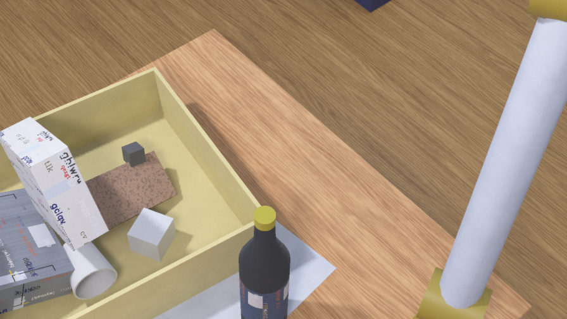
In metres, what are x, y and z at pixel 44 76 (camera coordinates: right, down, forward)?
(-0.785, -0.271, 2.589)

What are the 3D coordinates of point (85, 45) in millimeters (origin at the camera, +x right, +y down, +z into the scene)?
(-674, -389, 2685)

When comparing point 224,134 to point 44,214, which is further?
point 224,134

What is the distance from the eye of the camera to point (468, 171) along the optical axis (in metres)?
2.389

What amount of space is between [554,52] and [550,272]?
1482mm

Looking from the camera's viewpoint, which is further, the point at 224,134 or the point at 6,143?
the point at 224,134

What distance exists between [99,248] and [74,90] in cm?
129.6

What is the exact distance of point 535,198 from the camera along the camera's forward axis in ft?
7.653

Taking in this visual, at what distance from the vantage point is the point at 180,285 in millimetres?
1267

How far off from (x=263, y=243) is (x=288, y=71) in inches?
62.75

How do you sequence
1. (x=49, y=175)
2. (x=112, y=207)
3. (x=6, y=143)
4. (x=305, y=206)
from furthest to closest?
1. (x=305, y=206)
2. (x=112, y=207)
3. (x=6, y=143)
4. (x=49, y=175)

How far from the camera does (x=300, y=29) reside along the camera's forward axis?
275.8cm

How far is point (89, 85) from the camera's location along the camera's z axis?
2572 millimetres

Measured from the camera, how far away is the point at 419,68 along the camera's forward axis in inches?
104.51

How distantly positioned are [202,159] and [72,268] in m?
0.316

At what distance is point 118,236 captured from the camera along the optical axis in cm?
138.4

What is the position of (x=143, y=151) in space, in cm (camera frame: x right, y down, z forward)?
(-24.7, -1.4, 138.8)

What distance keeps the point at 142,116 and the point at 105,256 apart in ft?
1.027

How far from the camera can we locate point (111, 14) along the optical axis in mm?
2783

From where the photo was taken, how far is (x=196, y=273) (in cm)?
126.9

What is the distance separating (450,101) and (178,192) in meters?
1.363

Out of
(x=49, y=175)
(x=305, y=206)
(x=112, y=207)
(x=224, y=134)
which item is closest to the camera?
(x=49, y=175)
